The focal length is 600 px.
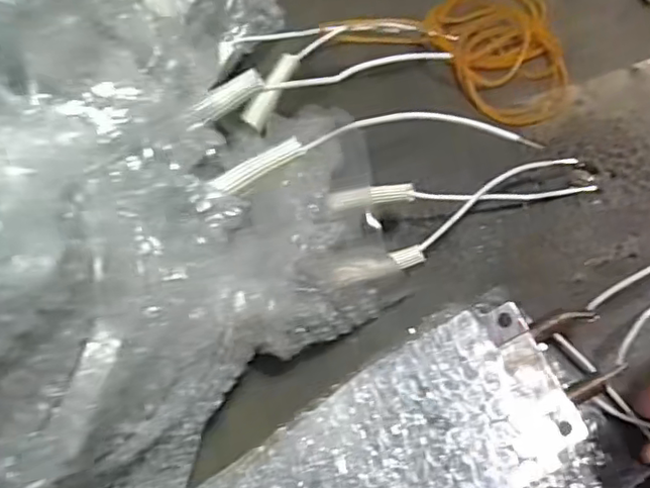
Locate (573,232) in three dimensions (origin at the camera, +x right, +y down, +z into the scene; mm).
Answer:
(108, -5, 244)

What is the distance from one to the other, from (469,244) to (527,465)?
98 mm

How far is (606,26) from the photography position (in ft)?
0.92

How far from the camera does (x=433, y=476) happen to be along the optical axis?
207 millimetres

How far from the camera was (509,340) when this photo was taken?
0.22 metres

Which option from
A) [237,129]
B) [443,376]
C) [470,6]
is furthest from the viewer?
[470,6]

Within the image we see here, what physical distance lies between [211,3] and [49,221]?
0.15m

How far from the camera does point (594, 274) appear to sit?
0.768ft

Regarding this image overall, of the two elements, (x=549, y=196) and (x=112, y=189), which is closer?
(x=112, y=189)

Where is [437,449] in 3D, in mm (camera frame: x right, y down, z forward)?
(41, 73, 210)

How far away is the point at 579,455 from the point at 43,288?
16.8cm

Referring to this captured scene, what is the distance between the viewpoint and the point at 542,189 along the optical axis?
0.836ft

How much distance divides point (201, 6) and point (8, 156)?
0.14 meters

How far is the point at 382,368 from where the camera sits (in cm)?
22.3

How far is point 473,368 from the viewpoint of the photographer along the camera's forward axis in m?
0.21

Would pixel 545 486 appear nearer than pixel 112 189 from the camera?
No

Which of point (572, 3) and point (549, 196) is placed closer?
point (549, 196)

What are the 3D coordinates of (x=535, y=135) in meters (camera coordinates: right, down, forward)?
(0.097, -0.050, 0.262)

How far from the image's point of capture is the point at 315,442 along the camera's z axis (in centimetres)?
21.9

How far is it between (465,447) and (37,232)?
5.70 inches

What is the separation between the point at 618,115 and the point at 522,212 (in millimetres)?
67

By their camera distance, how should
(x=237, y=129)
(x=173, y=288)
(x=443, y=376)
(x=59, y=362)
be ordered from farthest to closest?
1. (x=237, y=129)
2. (x=443, y=376)
3. (x=173, y=288)
4. (x=59, y=362)

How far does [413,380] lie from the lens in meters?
0.22
